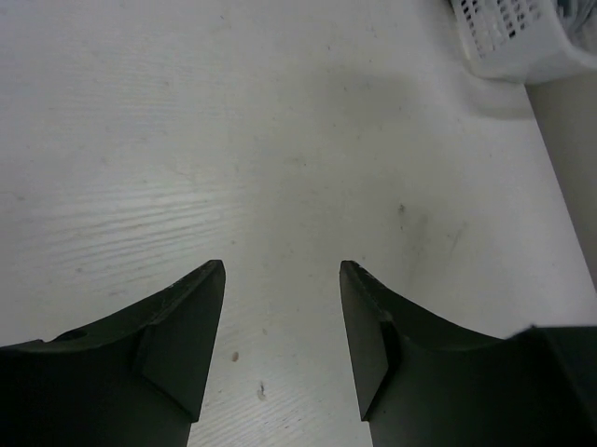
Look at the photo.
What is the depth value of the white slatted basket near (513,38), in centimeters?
~41.7 cm.
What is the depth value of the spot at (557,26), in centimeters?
~37.6 cm.
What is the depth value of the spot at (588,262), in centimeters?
~57.4 cm.
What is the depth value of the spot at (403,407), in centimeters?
~6.7 cm.
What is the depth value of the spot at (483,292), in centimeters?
~37.7 cm.
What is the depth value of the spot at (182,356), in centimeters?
~9.9 cm.
